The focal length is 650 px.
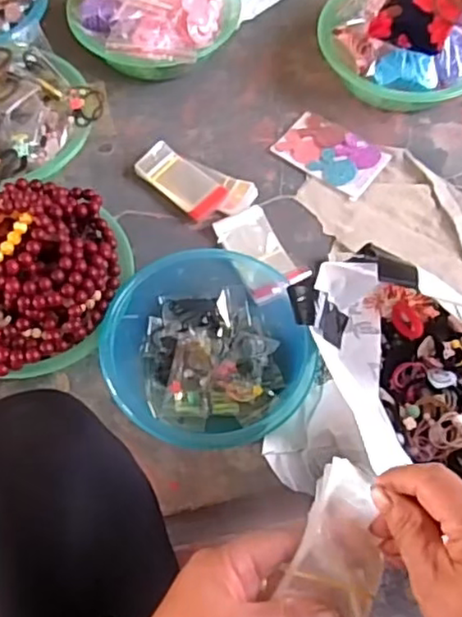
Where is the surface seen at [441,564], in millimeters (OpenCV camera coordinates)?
(102, 124, 314)

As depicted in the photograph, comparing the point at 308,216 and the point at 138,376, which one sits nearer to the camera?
the point at 138,376

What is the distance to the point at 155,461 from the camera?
0.70m

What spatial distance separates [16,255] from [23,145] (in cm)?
22.0

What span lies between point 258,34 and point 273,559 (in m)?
0.88

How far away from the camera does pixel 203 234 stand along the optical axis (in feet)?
2.74

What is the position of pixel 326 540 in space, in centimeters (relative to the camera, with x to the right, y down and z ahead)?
(5.3, 13.0, 36.3)

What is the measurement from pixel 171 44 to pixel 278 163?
0.21 metres

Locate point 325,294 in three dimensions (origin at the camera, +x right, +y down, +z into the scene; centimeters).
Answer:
(7.9, -1.1, 55.7)

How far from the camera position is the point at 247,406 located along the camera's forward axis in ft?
2.35

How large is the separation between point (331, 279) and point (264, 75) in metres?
0.52

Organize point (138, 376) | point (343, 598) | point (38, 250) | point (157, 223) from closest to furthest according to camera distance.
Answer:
point (343, 598)
point (38, 250)
point (138, 376)
point (157, 223)

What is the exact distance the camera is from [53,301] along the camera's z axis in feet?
2.18

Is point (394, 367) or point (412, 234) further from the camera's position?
point (412, 234)

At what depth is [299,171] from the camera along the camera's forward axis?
896 mm

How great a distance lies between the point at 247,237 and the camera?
2.715ft

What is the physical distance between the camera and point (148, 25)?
2.976 feet

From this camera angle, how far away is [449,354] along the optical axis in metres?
0.67

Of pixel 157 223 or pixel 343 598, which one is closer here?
pixel 343 598

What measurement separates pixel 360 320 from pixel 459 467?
0.573 ft

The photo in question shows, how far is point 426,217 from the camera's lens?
87.0 centimetres

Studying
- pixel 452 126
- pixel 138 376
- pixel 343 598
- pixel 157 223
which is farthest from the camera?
pixel 452 126

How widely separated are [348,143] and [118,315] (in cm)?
42.2
